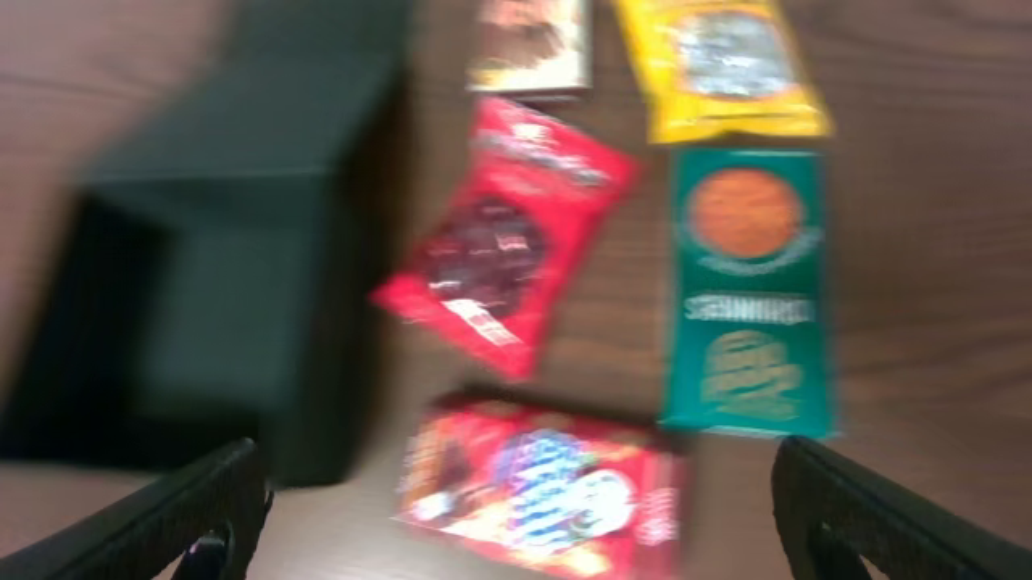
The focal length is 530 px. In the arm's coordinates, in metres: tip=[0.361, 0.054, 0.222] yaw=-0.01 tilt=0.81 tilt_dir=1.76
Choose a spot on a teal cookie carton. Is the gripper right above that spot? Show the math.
Teal cookie carton: pixel (750, 387)
Where the gripper would land: (586, 484)
Offset right in the picture ≈ 0.084 m
Offset up in the picture ≈ 0.047 m
Picture right, in the arm's axes = (cos(yaw), sin(yaw)) = (cos(-0.01), sin(-0.01)) = (1.000, -0.010)
Picture up, in the arm's axes = (-sin(yaw), cos(yaw)) = (0.010, 1.000)
Move = offset right × picture right + offset up × picture up = 0.084 × (1.000, -0.010) + 0.047 × (0.010, 1.000) = (0.084, 0.046) m
Target = tip + move = (0.361, 0.054) + (0.084, 0.046) = (0.445, 0.100) m
Distance to move = √(0.084² + 0.046²) = 0.096 m
Lined up (within 0.02 m)? 0.096 ≥ 0.02, so no
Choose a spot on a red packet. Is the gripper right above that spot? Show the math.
Red packet: pixel (478, 284)
Where the gripper would land: (586, 484)
Offset right in the picture ≈ -0.062 m
Offset up in the picture ≈ 0.115 m
Picture right, in the arm's axes = (cos(yaw), sin(yaw)) = (cos(-0.01), sin(-0.01)) = (1.000, -0.010)
Picture up, in the arm's axes = (-sin(yaw), cos(yaw)) = (0.010, 1.000)
Move = offset right × picture right + offset up × picture up = -0.062 × (1.000, -0.010) + 0.115 × (0.010, 1.000) = (-0.061, 0.116) m
Target = tip + move = (0.361, 0.054) + (-0.061, 0.116) = (0.300, 0.170) m
Distance to move = √((-0.061)² + 0.116²) = 0.131 m
Lined up (within 0.02 m)? 0.131 ≥ 0.02, so no
